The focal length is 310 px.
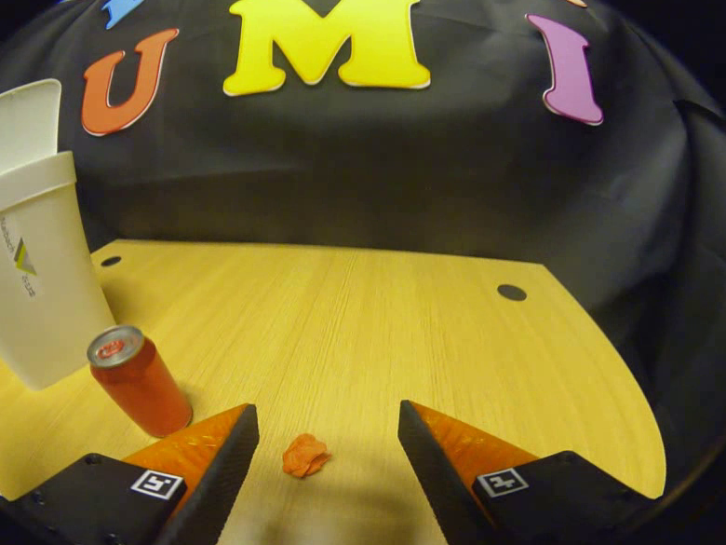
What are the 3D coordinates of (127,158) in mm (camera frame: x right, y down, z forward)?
(-485, -287, 439)

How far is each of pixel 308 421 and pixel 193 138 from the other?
560 millimetres

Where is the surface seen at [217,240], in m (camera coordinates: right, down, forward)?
(-0.318, -0.083, 0.597)

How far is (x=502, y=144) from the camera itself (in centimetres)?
43.8

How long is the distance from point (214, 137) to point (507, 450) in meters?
0.60

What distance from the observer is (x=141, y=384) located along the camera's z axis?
0.521ft

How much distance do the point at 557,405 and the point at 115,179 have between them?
903 millimetres

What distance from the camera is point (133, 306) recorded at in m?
0.38

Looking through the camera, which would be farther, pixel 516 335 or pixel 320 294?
pixel 320 294

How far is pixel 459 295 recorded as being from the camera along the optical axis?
0.47 metres

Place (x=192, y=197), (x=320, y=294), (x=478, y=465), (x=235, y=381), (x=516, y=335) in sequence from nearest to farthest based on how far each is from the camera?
(x=478, y=465), (x=235, y=381), (x=516, y=335), (x=320, y=294), (x=192, y=197)

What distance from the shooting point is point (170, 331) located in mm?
340

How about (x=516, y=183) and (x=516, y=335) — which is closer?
(x=516, y=335)

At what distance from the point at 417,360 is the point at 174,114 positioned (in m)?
0.63

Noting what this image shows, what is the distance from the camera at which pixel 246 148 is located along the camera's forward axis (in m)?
0.46

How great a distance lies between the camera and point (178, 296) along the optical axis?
0.41m

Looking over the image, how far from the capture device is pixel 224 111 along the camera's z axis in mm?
418

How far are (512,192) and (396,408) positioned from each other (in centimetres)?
46.9

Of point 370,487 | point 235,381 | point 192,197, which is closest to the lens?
point 370,487

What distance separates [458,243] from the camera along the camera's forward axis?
0.58 metres

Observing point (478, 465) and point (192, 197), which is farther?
point (192, 197)

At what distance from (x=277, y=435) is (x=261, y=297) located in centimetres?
25.4

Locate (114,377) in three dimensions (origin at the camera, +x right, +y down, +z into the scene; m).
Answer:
(-0.174, 0.083, 0.144)
